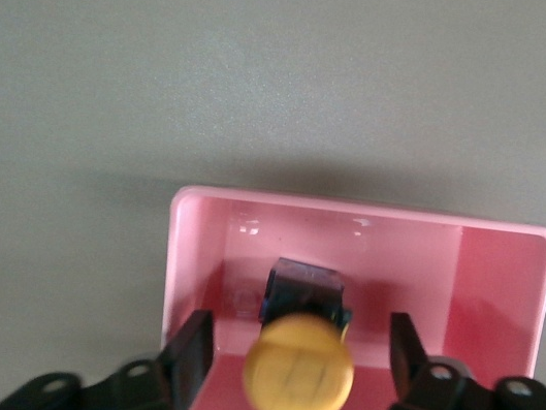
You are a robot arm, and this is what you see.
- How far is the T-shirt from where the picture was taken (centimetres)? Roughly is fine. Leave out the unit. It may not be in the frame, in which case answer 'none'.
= none
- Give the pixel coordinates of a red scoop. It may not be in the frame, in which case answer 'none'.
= none
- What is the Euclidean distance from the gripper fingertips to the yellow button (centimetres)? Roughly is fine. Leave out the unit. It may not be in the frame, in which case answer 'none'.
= 3
